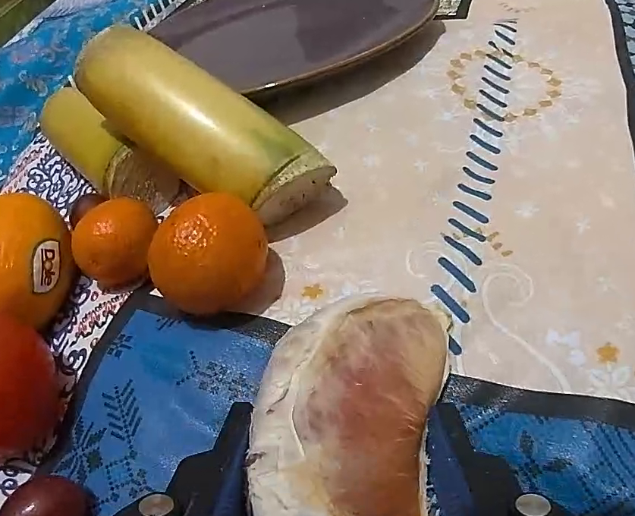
Query: what depth is point x=224, y=87 at
Give it in inches. Roughly is fine. Answer in JSON.
Result: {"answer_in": 6}
Query: What depth does the camera see point x=311, y=180 at? Give it in inches. Roughly is fine. Answer in JSON.
Result: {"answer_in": 6}
Query: Give a pixel on the plate, and its distance along the optical axis in inches. Answer in JSON.
Result: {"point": [299, 22], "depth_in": 11}
Query: How far does the camera sit from the peeled pomelo segment? Give it in inches. Roughly is fine. Answer in JSON.
Result: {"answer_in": 4}
